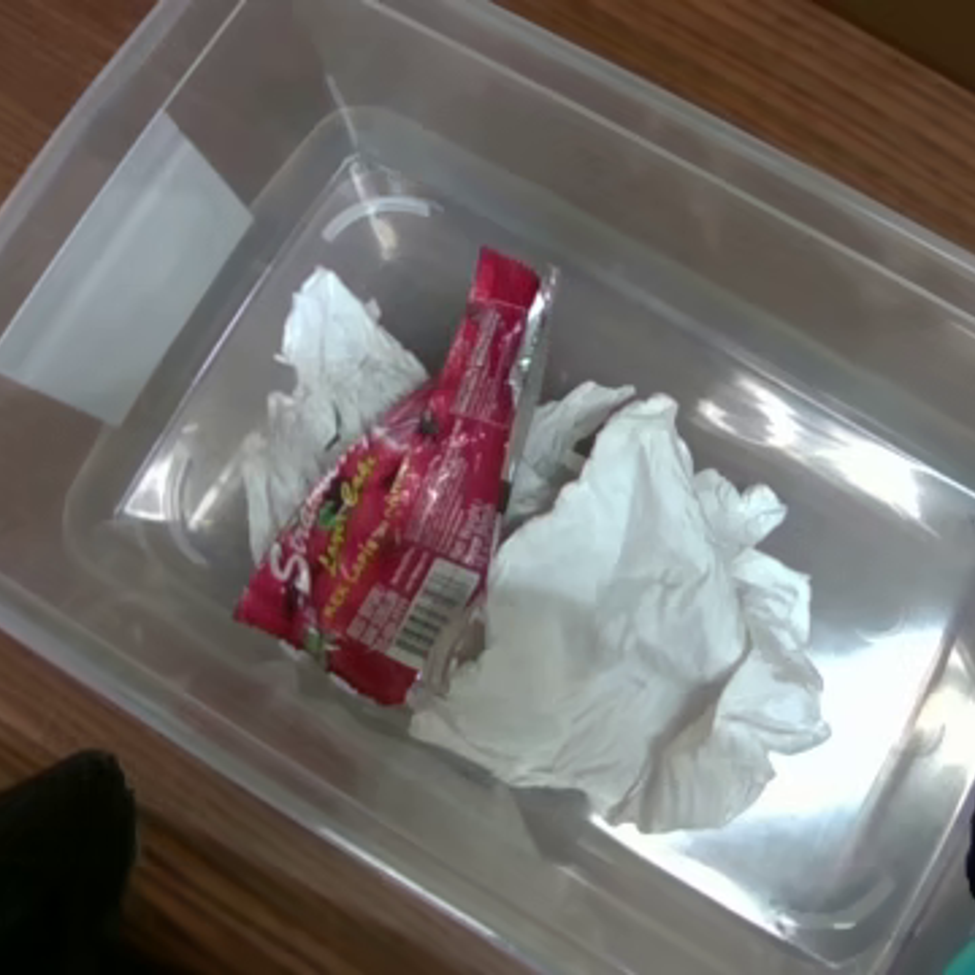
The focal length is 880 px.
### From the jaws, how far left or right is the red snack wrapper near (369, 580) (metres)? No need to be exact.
Left by 0.05 m

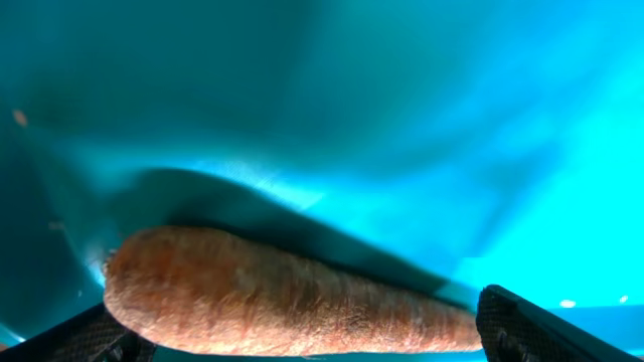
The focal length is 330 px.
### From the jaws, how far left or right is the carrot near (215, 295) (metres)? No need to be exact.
Left by 0.02 m

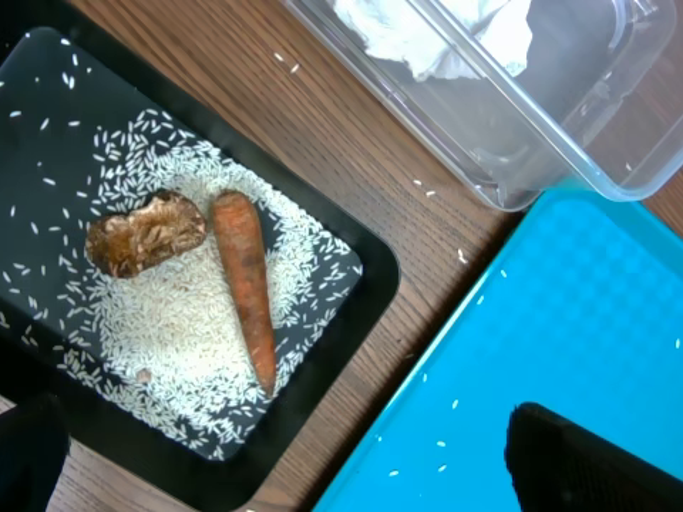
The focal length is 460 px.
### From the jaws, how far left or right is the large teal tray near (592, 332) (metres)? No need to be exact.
Right by 0.22 m

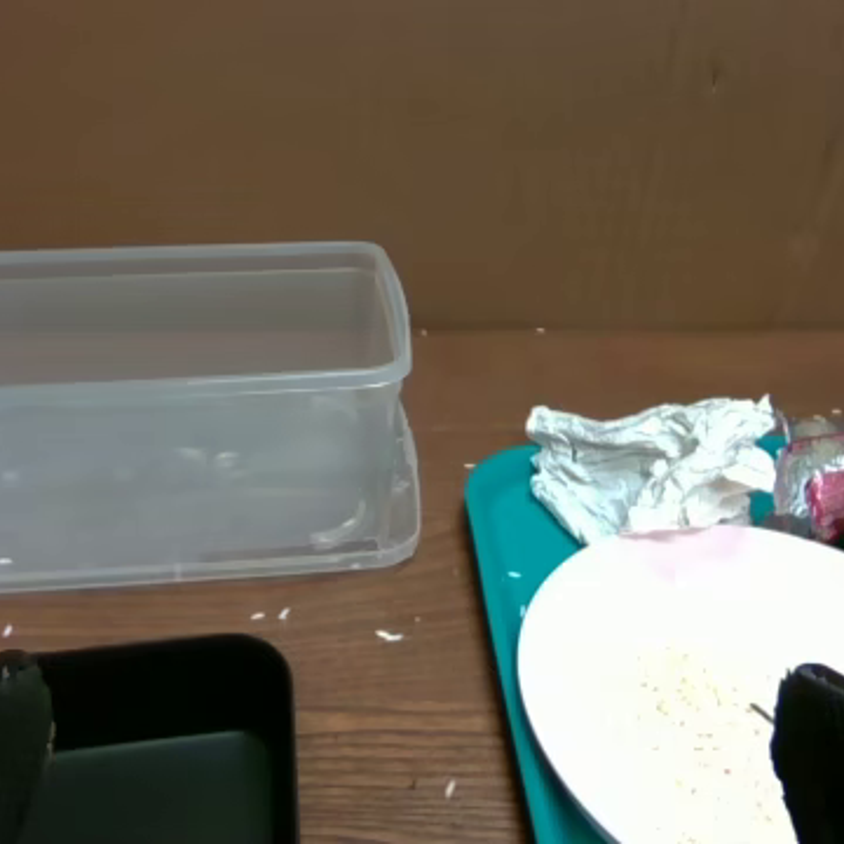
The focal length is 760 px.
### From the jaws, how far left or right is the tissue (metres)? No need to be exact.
Right by 0.12 m

